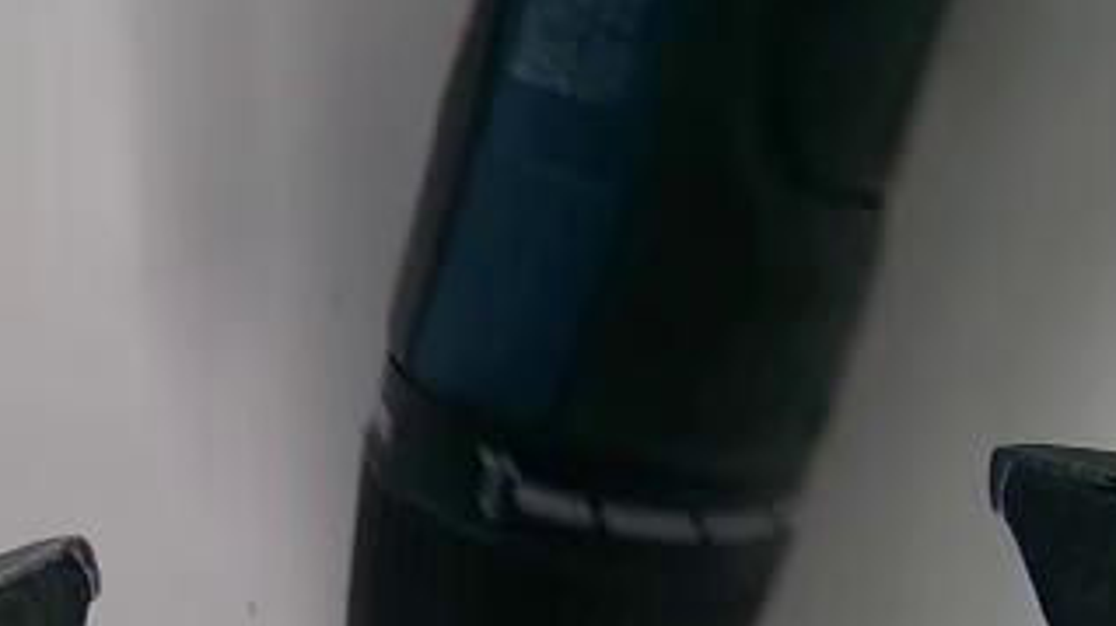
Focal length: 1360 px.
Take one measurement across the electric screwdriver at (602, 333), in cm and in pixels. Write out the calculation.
Actual size: about 3.8 cm
Edge pixels: (404, 276), (831, 401)
Size in the image = sqrt((831 - 404)^2 + (401 - 276)^2) = 445 px
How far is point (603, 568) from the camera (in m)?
0.115
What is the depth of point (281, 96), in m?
0.152
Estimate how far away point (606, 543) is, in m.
0.114
